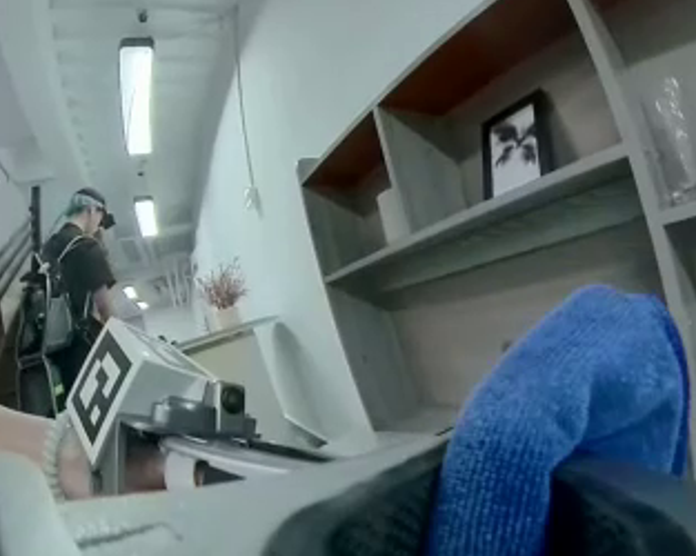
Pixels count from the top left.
**Question:** please estimate depth for the cloth at <568, 374>
1: 6.8 cm
2: 14.5 cm
**Answer:** 1: 6.8 cm

**Question:** please estimate depth for the point at <245, 216>
1: 103.2 cm
2: 200.6 cm
**Answer:** 2: 200.6 cm

**Question:** please estimate depth for the point at <436, 72>
1: 40.6 cm
2: 20.5 cm
**Answer:** 1: 40.6 cm

**Question:** please estimate depth for the point at <290, 63>
1: 199.4 cm
2: 71.6 cm
3: 119.5 cm
**Answer:** 3: 119.5 cm

